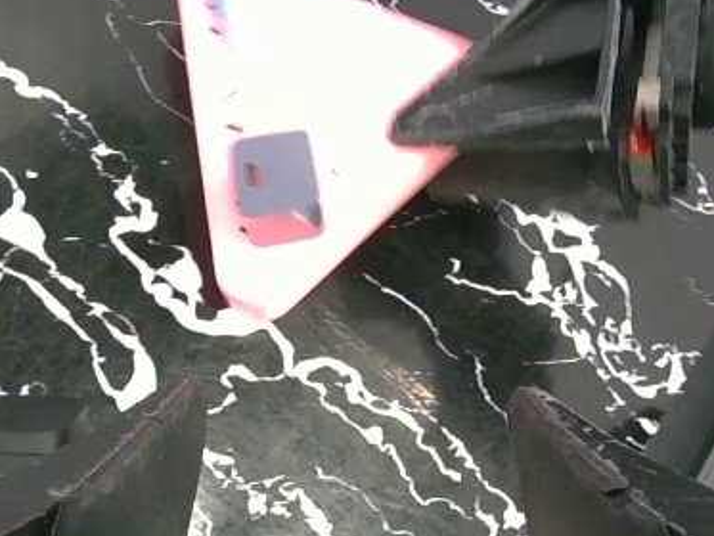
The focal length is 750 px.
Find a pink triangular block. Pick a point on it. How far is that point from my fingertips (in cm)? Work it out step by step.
Where the fingertips would meet: at (358, 410), depth ~ 14.9 cm
Pink triangular block: at (351, 58), depth ~ 29.2 cm
Forward = object depth - fingertip depth = 29.2 - 14.9 = 14.3 cm
Right of the fingertips ~ -0.5 cm
Down from the fingertips ~ -11.9 cm
Total distance = sqrt(forward**2 + right**2 + down**2) = sqrt(14.3**2 + (-0.5)**2 + (-11.9)**2) = 18.6 cm
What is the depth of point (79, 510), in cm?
8.7
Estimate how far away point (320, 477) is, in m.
0.29
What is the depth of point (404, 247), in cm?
32.9
